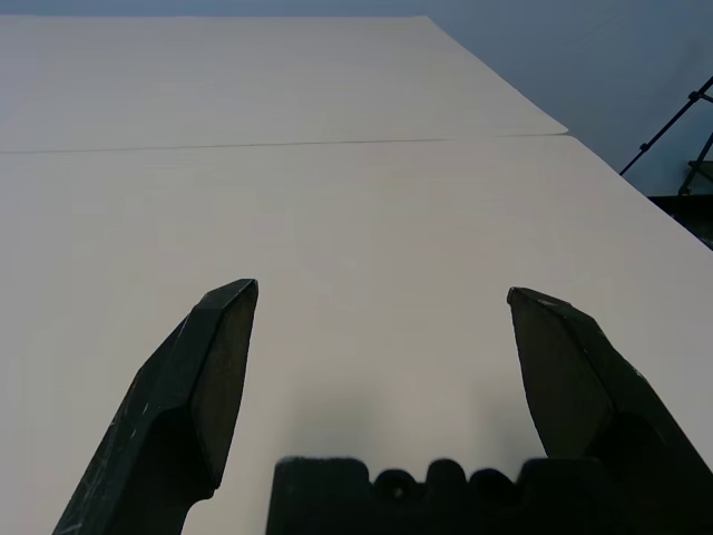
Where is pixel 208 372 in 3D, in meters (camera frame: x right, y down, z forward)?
(-0.027, 0.020, 0.084)

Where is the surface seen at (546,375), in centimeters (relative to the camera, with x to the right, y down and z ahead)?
(4.6, 2.5, 10.3)

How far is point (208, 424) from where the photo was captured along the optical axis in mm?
83

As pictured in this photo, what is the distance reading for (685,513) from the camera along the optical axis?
65mm

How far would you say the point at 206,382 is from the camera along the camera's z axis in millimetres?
83

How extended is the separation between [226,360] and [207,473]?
0.023 m

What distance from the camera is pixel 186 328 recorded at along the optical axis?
9.1 centimetres

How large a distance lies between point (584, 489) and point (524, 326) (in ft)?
0.198

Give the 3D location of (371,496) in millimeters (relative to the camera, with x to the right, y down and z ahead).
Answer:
(3, 31, 59)

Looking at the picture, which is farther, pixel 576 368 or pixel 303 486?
pixel 576 368

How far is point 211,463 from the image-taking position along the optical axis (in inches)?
3.27

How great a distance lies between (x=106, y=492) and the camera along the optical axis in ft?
0.198

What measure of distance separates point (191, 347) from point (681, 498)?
0.282 ft

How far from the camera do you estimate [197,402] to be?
3.04 inches

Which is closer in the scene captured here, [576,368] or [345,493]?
[345,493]

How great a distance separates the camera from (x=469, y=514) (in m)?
0.057

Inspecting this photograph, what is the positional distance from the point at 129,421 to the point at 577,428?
83 mm

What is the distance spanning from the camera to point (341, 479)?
60 millimetres

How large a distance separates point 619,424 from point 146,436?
0.079 meters
